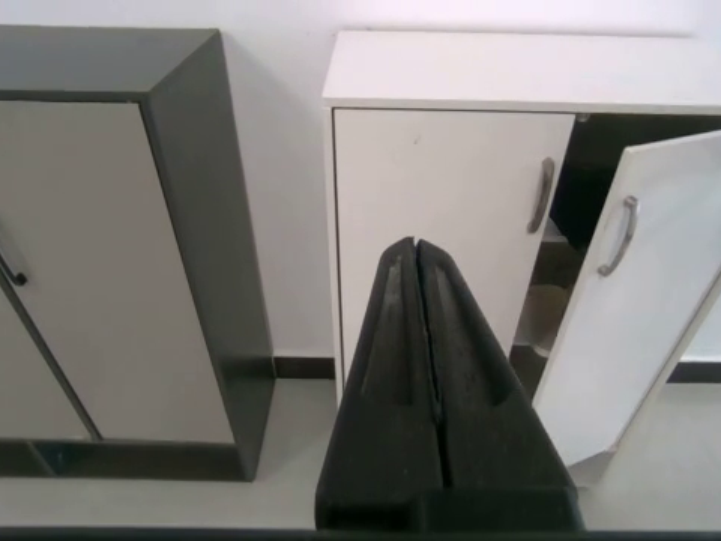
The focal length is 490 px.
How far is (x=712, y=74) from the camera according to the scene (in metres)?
0.537

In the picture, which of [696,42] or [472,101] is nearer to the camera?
[472,101]

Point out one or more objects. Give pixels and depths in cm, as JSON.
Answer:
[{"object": "cabinet", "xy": [439, 196], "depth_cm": 53.2}]

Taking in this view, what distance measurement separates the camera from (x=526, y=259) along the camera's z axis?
580 millimetres

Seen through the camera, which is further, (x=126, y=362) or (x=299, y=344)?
(x=299, y=344)

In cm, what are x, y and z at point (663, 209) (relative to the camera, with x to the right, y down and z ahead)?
(29.8, -6.0, 48.8)

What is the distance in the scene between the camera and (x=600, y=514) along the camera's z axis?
89.2 centimetres

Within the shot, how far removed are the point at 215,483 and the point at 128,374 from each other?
32.2 cm

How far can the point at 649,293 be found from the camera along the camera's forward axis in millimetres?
579

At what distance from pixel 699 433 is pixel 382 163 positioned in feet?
3.114

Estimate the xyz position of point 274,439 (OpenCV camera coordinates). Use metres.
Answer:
(-0.177, 0.340, 1.010)

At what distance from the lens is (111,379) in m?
0.746

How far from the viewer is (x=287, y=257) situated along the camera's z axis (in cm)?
92.7

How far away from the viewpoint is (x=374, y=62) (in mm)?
564

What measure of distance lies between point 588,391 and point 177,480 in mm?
739

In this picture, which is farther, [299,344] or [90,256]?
[299,344]

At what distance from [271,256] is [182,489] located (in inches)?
18.16

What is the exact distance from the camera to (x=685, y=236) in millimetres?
528
